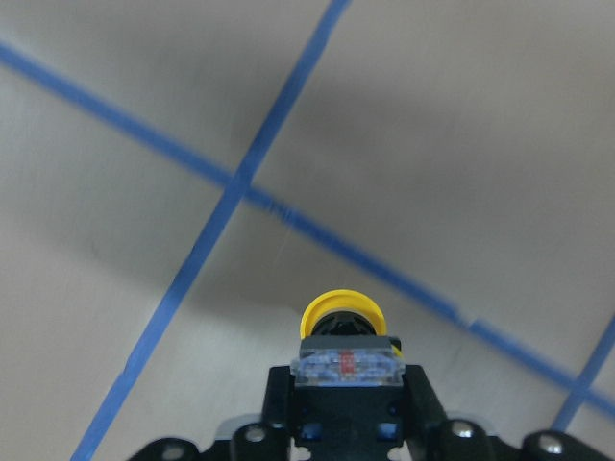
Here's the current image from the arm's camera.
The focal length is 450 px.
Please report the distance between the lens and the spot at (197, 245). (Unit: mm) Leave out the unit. 252
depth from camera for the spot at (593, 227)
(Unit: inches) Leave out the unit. 10.4
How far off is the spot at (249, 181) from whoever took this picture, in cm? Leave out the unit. 25.0
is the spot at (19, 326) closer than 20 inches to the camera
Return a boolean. True
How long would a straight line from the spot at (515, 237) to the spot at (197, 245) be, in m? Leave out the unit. 0.184
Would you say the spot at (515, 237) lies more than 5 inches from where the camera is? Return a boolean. True
